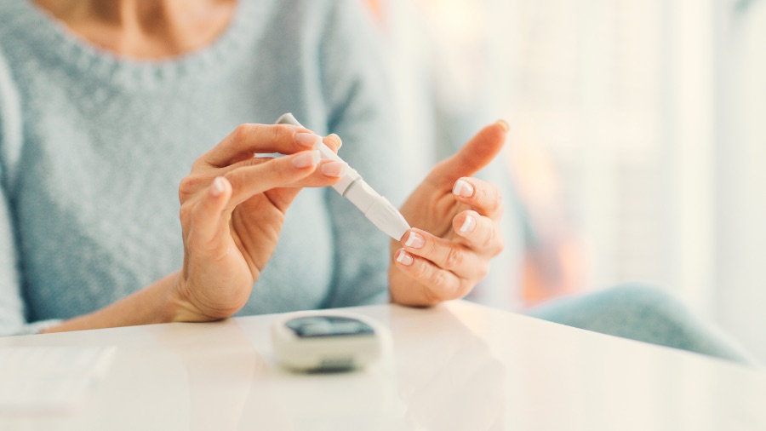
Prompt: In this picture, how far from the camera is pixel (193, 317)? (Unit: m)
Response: about 0.561 metres

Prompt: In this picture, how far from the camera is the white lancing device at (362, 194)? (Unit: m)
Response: about 0.538 metres

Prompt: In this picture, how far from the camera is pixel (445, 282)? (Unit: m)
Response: about 0.573 metres

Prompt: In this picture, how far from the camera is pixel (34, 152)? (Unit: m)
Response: about 0.738 metres

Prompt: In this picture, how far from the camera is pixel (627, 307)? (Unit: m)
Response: about 0.685 metres

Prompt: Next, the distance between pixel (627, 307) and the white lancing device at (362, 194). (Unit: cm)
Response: about 25.9 centimetres

